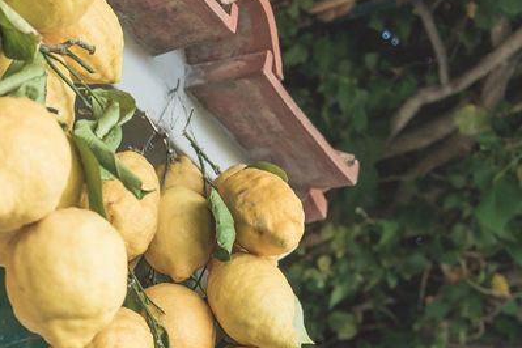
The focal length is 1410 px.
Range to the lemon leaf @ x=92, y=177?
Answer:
123 cm
